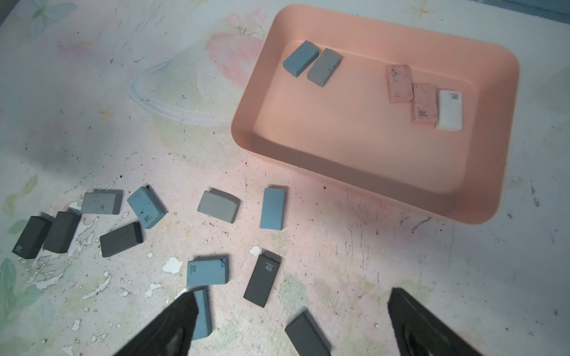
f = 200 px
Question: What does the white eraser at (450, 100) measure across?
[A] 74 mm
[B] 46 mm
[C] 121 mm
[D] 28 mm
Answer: D

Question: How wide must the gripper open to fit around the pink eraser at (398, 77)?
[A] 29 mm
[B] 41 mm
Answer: A

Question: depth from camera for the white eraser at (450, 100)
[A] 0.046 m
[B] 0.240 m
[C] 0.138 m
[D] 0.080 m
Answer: B

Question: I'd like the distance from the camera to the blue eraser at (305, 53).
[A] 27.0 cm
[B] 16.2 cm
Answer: A

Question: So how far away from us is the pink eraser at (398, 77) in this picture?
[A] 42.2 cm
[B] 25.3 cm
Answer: B

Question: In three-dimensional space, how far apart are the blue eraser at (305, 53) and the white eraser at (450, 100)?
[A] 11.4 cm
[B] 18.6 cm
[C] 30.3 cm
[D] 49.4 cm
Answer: B

